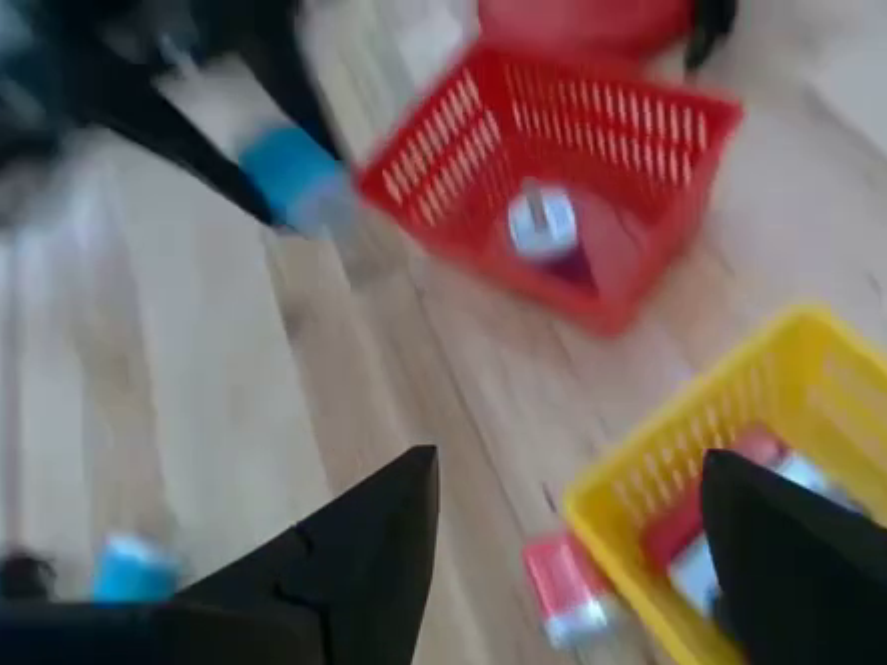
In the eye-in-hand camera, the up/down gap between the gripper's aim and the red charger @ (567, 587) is four inches down.
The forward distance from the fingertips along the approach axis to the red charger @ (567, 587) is four inches.
